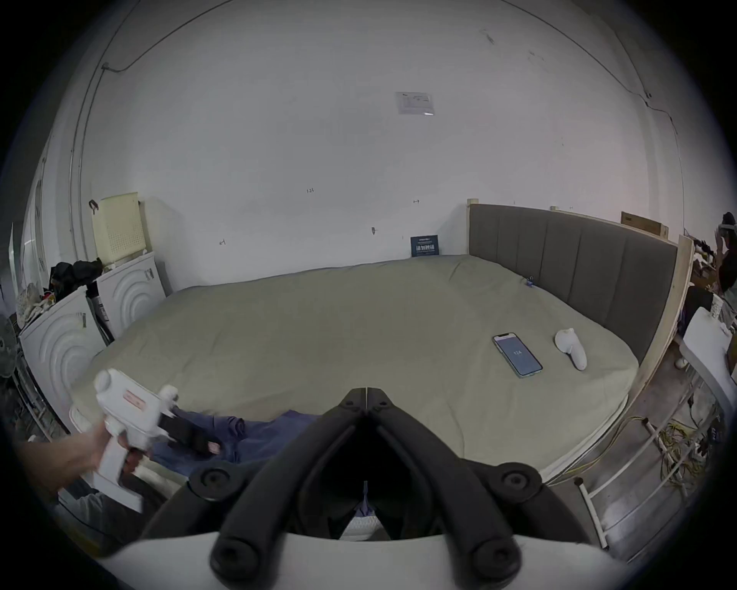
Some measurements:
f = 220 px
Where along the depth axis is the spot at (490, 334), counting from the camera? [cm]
roughly 50.4 cm
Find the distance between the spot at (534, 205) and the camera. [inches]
roughly 48.5 in
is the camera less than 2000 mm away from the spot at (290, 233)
yep
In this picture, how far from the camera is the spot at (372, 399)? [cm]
roughly 9.4 cm
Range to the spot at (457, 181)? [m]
roughly 1.165 m
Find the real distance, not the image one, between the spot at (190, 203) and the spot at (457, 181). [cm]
roughly 175.0 cm
